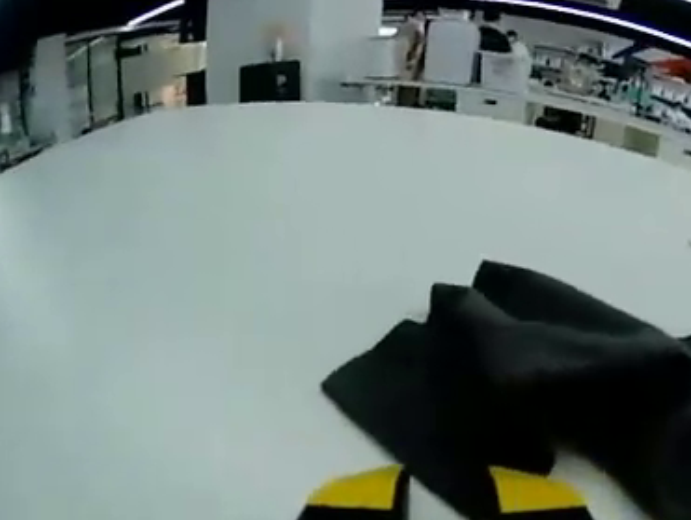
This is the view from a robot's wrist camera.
**Which is farther away in this picture, the surface at <667, 170> or the surface at <230, 40>?**
surface at <230, 40>

**I want to know how far the surface at <429, 414> is from the camera. Measure in m. A rough figure will do. Digits only.**
0.13

**What's the camera depth reading for the surface at <475, 168>, in m? A rough figure will do. Digits only.**
0.45

**The surface at <632, 196> and the surface at <429, 414>: distance, in m? A rough figure will do. Digits only.**
0.43

**Camera-wise, the surface at <492, 353> or the surface at <632, 196>, which is closer?**
surface at <492, 353>

**The surface at <149, 353> is how far from the camera, in m? A rough figure will do. Digits only.**
0.18

